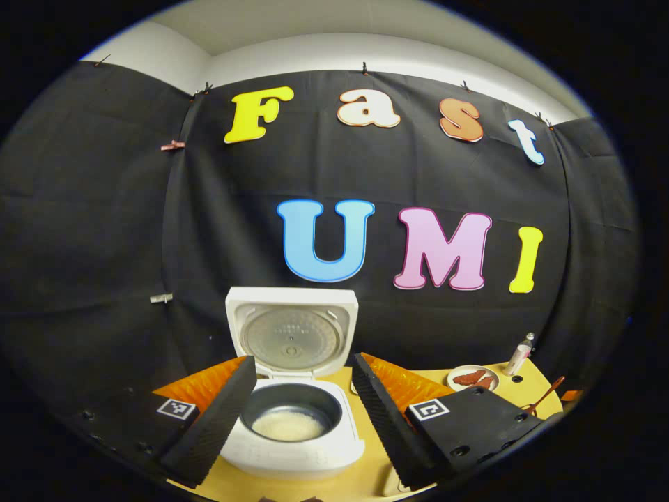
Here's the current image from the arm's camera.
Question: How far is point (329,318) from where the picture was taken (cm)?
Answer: Maybe 38.2 centimetres.

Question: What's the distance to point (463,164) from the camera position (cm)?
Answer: About 63.4 centimetres from the camera.

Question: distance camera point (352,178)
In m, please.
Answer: Estimated at 0.682 metres.

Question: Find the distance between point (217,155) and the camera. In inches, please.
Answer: 28.6 inches from the camera.

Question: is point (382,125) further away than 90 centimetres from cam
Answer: Nope

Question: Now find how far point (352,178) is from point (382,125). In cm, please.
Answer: 26.8 centimetres or so.

